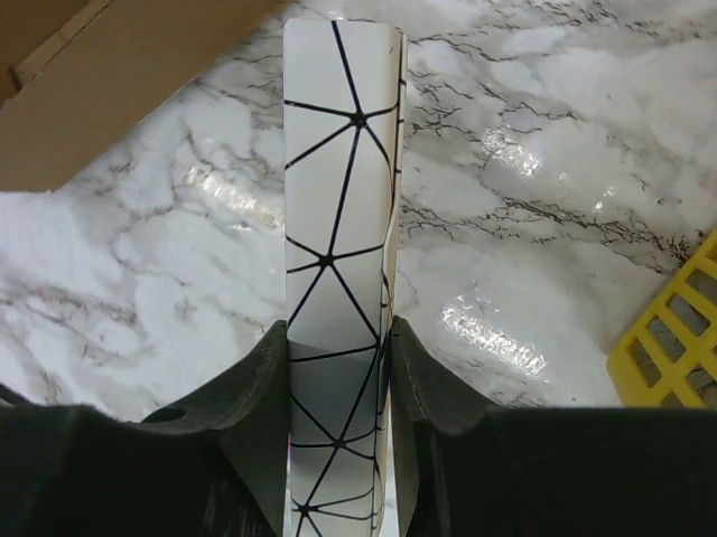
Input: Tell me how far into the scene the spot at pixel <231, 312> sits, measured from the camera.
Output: 28.1 cm from the camera.
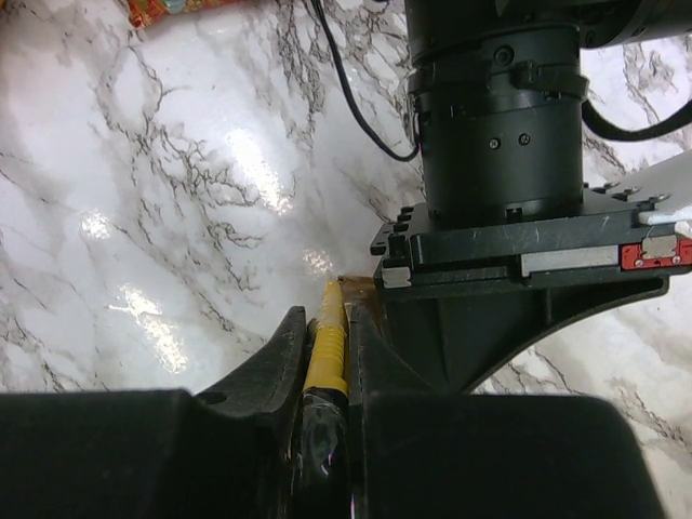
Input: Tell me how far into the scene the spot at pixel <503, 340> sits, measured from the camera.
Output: 17.1 cm from the camera.
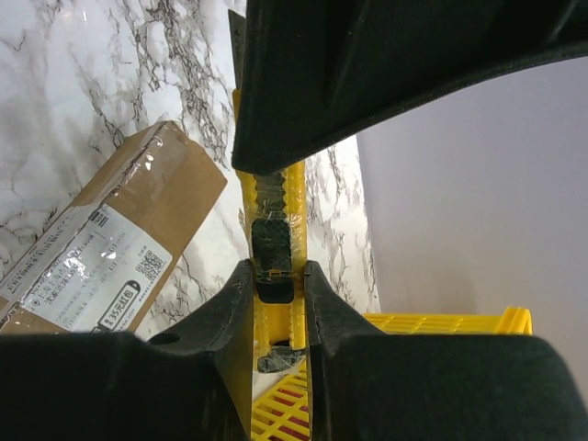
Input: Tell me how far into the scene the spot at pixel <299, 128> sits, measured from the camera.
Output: 10.3 cm from the camera.
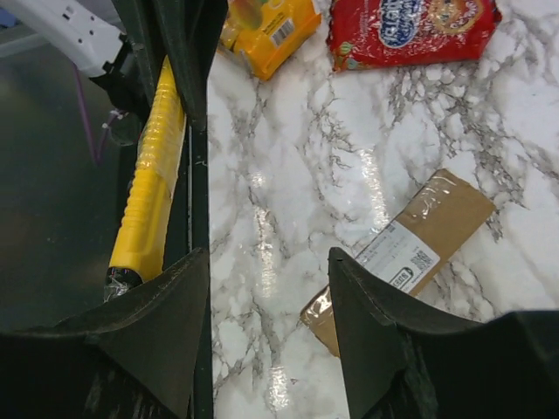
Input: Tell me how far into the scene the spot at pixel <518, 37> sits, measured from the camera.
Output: 48.8 cm from the camera.
